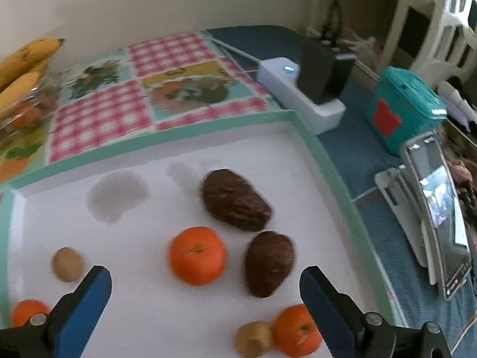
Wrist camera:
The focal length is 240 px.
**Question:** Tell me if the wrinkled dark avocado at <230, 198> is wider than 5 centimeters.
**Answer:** No.

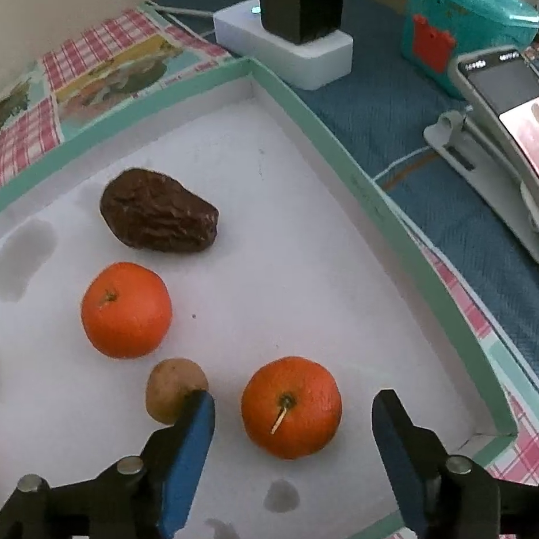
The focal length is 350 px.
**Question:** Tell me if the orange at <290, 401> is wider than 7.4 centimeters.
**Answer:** No.

